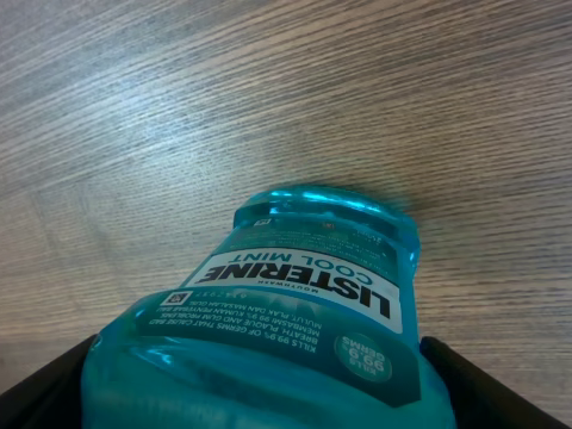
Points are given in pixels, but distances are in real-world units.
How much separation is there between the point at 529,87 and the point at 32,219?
0.271 metres

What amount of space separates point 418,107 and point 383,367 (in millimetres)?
122

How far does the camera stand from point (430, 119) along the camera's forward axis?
16.5 cm

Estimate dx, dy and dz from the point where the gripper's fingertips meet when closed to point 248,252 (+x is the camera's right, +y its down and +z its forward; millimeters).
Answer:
(-6, -24, 17)

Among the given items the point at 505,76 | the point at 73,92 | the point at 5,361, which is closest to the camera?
the point at 505,76

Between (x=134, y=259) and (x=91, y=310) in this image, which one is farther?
(x=91, y=310)

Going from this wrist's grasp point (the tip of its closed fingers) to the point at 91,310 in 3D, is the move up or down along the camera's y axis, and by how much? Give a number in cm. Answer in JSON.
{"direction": "down", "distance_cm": 2.8}

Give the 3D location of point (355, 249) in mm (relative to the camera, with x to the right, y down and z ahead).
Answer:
(22, 11, 122)

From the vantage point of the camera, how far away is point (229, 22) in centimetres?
17.1

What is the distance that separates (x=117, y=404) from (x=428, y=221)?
5.86 inches

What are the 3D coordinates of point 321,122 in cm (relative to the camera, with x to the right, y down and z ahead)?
(1.6, -4.2, 17.5)

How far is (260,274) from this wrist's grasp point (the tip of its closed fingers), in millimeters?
20

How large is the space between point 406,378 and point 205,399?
1.50 inches

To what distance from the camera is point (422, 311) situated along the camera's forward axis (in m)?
0.192

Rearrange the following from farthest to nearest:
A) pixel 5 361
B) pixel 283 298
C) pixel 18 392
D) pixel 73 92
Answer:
pixel 5 361 → pixel 73 92 → pixel 283 298 → pixel 18 392

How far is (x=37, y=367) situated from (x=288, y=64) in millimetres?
278

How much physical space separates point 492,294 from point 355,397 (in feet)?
0.464

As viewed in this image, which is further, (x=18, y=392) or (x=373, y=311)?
(x=373, y=311)

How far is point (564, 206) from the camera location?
16.3cm

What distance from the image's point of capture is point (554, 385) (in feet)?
0.612

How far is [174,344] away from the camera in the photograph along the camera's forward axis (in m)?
0.070

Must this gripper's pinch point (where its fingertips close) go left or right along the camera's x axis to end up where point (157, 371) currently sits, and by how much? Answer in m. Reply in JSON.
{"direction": "left", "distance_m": 0.017}

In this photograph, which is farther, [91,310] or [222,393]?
[91,310]

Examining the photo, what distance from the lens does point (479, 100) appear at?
6.24 inches

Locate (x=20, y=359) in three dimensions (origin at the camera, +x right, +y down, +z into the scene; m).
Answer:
(-0.198, 0.108, 0.276)

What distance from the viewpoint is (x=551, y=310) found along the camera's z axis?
177mm

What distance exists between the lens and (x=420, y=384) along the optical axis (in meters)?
0.075
